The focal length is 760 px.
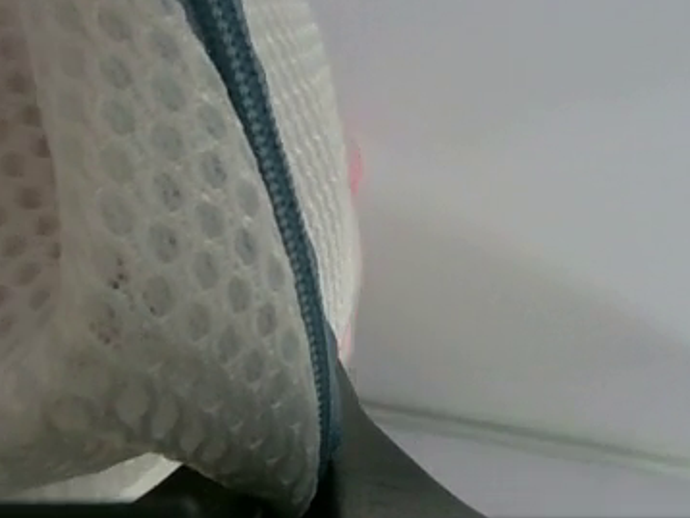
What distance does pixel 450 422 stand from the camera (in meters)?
1.005

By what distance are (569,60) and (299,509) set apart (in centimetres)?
33.2

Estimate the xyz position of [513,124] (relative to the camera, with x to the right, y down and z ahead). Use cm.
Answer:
(9.2, -7.4, 42.2)

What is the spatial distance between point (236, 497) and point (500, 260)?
1.664ft

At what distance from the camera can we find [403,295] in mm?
665

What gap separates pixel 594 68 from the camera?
0.373 meters

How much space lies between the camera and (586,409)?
870mm

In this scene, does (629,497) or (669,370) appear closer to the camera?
(669,370)

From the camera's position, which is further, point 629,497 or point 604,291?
point 629,497

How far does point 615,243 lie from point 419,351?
30.7 centimetres

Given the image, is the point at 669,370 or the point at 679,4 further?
the point at 669,370

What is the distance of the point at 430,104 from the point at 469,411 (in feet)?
2.059

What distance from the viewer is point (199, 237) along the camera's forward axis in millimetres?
82

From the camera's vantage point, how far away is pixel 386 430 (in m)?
1.012

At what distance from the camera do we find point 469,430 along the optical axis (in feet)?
3.297

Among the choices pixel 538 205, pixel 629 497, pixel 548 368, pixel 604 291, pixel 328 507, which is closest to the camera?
pixel 328 507

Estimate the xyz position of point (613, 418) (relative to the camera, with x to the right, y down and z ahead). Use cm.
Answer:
(31.3, 18.7, 89.0)

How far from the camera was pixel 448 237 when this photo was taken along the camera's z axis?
552mm

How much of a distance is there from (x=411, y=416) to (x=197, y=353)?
37.78 inches

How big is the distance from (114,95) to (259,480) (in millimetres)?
45

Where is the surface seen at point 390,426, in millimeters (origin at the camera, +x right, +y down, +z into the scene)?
(60, 225, 1013)

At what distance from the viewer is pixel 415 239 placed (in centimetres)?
56.4

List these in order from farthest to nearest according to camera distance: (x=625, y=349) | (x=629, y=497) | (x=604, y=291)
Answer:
(x=629, y=497), (x=625, y=349), (x=604, y=291)
